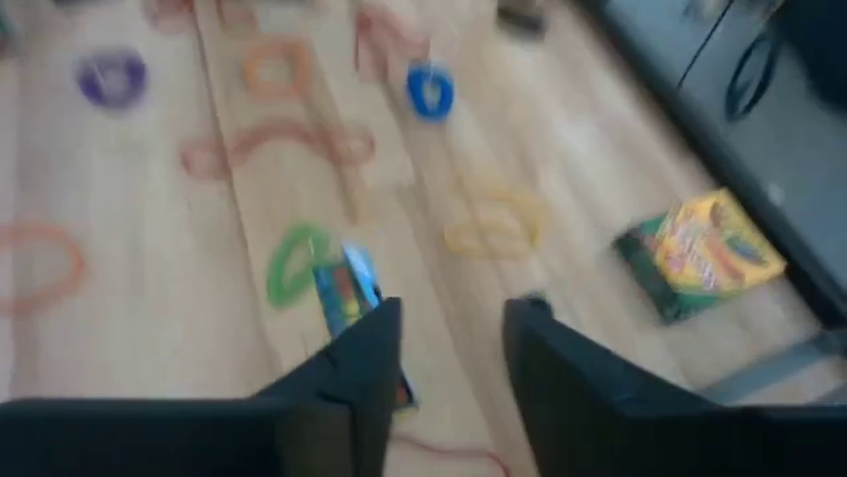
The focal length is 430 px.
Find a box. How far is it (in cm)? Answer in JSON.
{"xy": [698, 253], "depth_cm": 30.4}
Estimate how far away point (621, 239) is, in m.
0.32
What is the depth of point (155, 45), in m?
0.37
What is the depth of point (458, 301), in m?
0.29
